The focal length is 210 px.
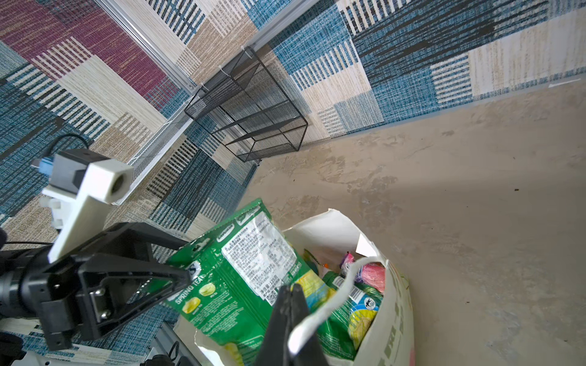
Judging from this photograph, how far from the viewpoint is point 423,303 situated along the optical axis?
33.4cm

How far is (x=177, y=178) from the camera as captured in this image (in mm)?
814

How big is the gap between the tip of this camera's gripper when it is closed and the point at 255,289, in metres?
0.128

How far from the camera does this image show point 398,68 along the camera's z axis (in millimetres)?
529

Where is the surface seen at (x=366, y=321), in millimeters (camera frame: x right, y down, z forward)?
(82, 142, 220)

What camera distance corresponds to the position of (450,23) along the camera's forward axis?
0.427 metres

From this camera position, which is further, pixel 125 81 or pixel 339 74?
pixel 125 81

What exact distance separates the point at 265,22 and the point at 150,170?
605mm

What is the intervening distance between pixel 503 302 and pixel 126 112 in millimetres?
1029

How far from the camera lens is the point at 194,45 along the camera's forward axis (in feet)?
2.290

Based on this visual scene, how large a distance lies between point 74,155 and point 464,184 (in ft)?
1.858

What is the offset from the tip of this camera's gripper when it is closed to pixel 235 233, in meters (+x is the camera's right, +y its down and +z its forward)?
(-0.056, 0.001, 0.120)

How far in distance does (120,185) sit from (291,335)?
22.0 cm

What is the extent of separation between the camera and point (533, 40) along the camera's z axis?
399mm

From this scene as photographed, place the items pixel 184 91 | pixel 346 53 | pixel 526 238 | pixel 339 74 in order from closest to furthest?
pixel 526 238 → pixel 346 53 → pixel 339 74 → pixel 184 91

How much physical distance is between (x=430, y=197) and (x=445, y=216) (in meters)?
0.047

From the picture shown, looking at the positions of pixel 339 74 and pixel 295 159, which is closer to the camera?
pixel 339 74

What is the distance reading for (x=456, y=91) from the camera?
515 millimetres

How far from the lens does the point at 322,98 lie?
68.1cm

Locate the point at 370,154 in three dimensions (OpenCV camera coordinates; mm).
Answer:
(231, -70, 593)

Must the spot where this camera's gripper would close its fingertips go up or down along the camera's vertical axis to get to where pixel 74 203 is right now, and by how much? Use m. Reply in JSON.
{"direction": "up", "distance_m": 0.032}

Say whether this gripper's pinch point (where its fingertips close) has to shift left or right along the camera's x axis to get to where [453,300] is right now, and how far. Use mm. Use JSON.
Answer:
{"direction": "right", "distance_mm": 252}

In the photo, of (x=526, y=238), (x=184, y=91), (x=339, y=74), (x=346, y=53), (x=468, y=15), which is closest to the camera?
(x=526, y=238)

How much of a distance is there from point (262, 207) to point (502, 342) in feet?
1.148

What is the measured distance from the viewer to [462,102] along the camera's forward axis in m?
0.527

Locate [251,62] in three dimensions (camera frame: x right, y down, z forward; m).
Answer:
(-0.113, -0.328, 0.613)

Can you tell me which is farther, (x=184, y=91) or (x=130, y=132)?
(x=184, y=91)
